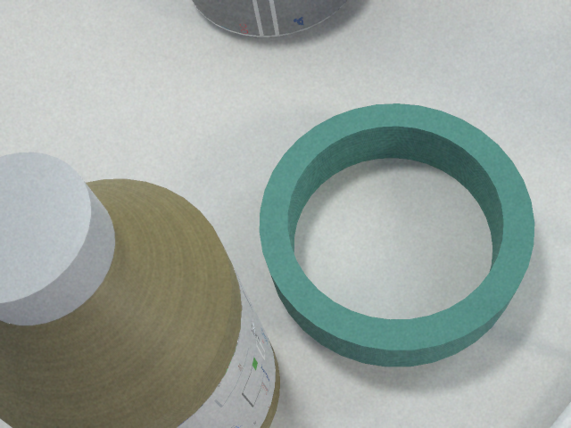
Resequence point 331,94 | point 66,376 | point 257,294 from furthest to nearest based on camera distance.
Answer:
point 331,94 → point 257,294 → point 66,376

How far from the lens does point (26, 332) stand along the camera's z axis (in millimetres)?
133

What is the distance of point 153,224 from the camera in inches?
5.91

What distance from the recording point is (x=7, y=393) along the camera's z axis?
0.145 m

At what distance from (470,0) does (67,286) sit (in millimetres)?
253

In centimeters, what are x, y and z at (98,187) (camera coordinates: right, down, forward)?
(-4.3, -0.6, 15.8)

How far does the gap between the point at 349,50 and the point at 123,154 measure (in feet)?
0.362

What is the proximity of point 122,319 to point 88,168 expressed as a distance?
0.172 meters

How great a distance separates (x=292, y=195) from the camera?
253mm

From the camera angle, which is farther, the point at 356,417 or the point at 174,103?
the point at 174,103

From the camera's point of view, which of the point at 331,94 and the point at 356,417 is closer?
the point at 356,417

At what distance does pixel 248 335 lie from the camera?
0.180 metres

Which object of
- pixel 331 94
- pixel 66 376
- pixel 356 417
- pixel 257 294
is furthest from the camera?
pixel 331 94

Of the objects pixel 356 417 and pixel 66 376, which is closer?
pixel 66 376

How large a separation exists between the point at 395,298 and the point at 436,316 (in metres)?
0.030

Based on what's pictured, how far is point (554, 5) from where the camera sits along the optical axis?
30.6 cm

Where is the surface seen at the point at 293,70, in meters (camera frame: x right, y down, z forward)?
(0.003, -0.064, 0.306)

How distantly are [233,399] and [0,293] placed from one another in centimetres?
8.1

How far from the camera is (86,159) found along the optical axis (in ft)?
0.976

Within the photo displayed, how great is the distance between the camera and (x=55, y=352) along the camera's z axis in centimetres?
13.5

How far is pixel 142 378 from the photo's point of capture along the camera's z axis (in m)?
0.143

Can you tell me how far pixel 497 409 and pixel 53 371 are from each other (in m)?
0.158

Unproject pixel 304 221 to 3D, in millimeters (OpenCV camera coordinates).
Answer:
(8, 3, 273)
